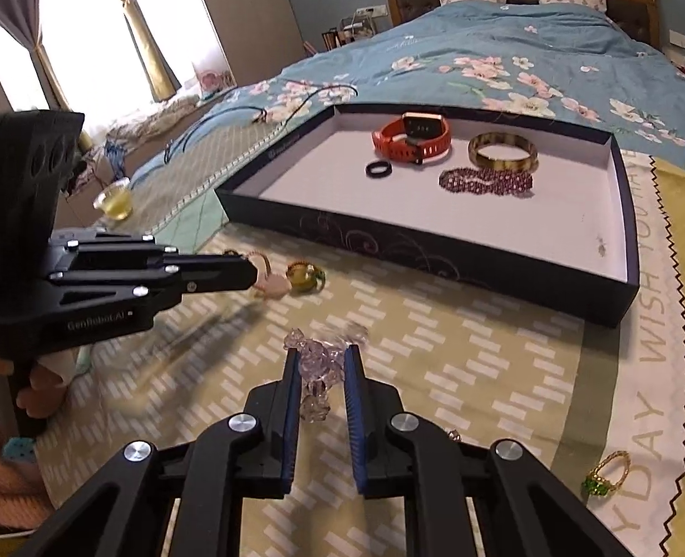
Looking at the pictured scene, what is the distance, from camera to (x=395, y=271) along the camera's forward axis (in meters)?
0.20

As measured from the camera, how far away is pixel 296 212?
0.22 metres

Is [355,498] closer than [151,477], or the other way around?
[151,477]

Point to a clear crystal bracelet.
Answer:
(319, 369)

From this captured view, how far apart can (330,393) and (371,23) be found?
2.72 meters

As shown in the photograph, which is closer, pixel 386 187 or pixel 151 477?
pixel 151 477

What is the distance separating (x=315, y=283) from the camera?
206 millimetres

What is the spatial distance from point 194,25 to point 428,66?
7.444 ft

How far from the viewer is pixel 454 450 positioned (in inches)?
2.77

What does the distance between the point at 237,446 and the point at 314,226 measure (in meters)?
0.17

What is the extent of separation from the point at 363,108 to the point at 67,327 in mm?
343

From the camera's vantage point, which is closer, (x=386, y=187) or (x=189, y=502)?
(x=189, y=502)

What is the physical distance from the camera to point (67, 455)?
0.14 m

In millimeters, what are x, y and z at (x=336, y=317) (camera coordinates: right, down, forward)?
(-3, 21, 187)

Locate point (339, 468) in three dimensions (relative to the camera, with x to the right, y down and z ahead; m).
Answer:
(0.000, 0.080, 0.129)

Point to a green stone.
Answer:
(606, 474)

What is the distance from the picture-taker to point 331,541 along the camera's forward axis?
0.347ft

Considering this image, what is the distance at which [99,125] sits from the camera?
178.1 cm

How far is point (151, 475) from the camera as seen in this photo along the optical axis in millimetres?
59
